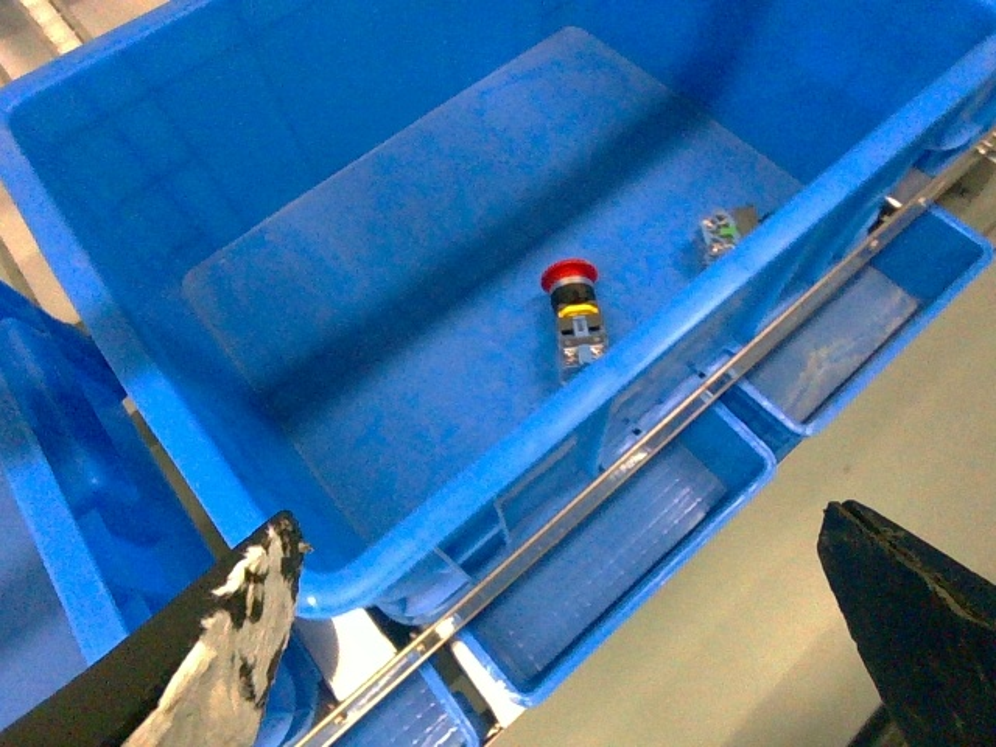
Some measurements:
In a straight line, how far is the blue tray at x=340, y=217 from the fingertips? About 16.8 in.
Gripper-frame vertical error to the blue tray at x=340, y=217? 2.3 in down.
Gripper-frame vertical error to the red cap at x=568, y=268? 2.9 in down.
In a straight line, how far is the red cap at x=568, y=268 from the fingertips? About 13.1 in.
